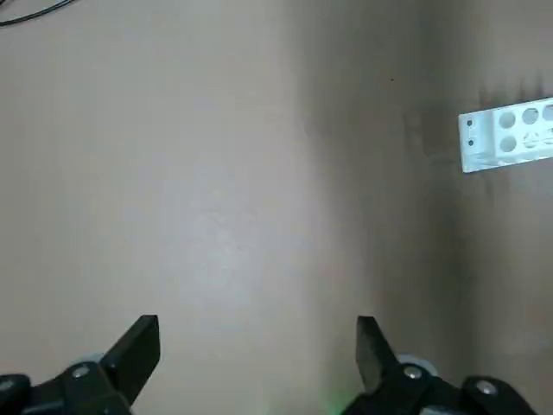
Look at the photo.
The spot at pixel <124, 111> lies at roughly 22.1 inches from the camera.
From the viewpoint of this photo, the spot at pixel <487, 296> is 25.1 inches away.
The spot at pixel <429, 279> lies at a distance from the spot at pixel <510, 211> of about 7.4 inches.
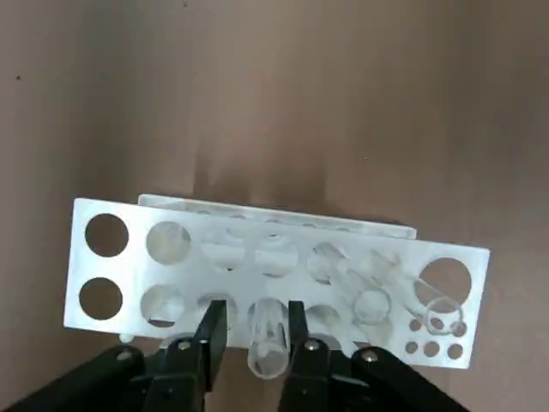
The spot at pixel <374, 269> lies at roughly 7.0 inches from the camera.
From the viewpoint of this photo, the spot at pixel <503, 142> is 10.7 inches away.
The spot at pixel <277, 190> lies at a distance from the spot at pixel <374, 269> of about 4.5 inches.
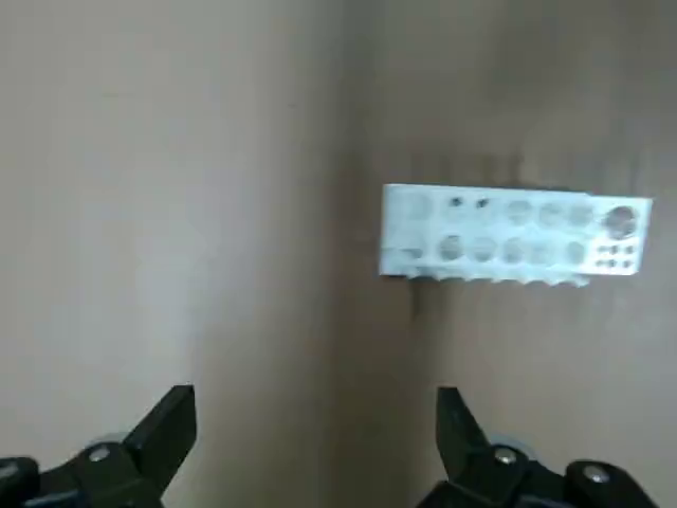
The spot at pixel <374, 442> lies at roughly 20.2 inches from the camera.
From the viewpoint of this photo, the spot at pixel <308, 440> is 20.2 inches away.
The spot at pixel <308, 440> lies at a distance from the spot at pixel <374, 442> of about 3.3 inches.
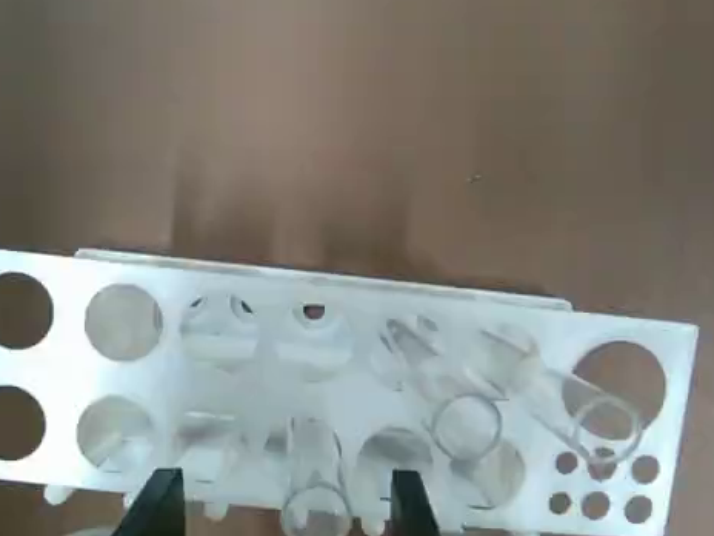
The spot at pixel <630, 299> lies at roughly 11.2 inches from the camera.
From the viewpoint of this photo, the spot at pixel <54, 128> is 10.3 inches away.
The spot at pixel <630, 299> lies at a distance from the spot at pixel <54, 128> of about 10.8 inches.
